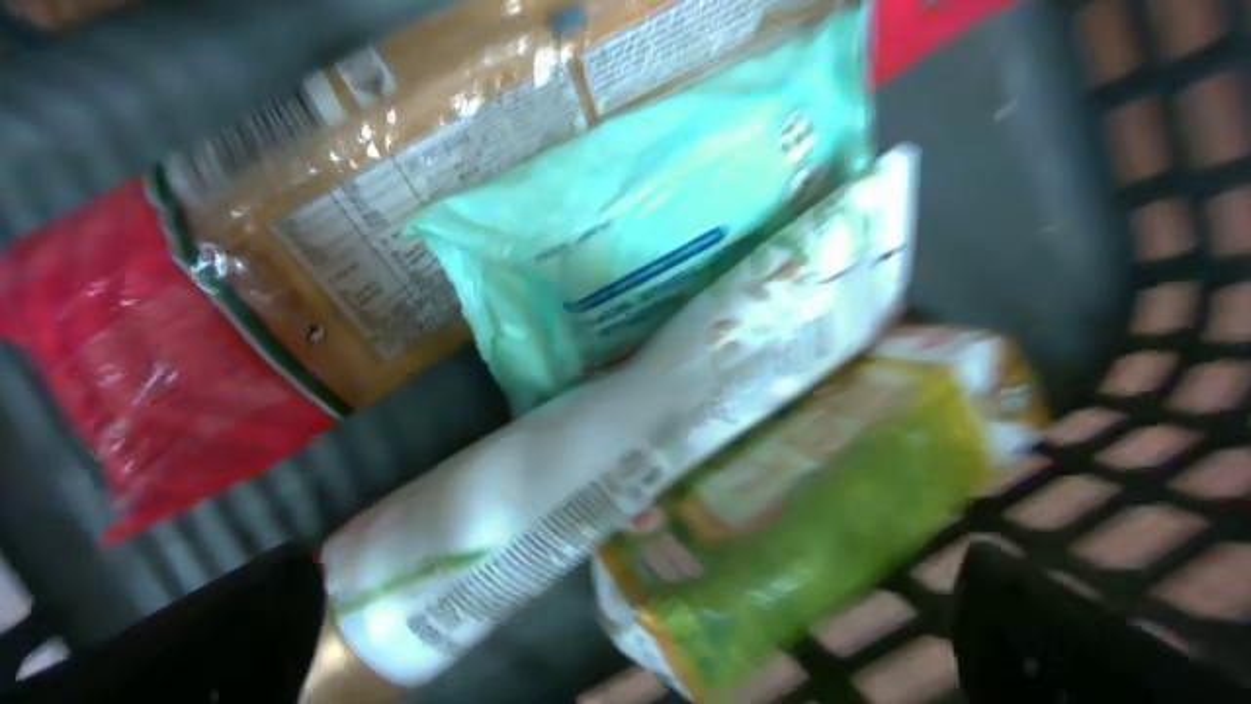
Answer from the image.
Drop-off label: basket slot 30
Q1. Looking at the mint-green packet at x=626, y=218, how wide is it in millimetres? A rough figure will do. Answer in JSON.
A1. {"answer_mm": 51}

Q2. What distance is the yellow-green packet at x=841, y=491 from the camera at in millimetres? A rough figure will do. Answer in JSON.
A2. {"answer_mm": 175}

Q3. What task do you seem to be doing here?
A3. I seem to be picking packaged goods out of a dark basket or placing them into it.

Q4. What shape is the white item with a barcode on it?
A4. It is long and tube-like, flattening towards one end.

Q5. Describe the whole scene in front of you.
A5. I'm looking down into a dark plastic basket with ribbed and open-grid surfaces. Inside are a red and tan packet, a mint-green packet, a long white tube-like item and a yellow-green wrapped item. The dark tips of my gripper show at the bottom corners, and parts of the view are blurry.

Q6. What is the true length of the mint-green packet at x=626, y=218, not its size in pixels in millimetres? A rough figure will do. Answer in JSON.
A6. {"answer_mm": 131}

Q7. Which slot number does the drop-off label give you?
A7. Slot 30

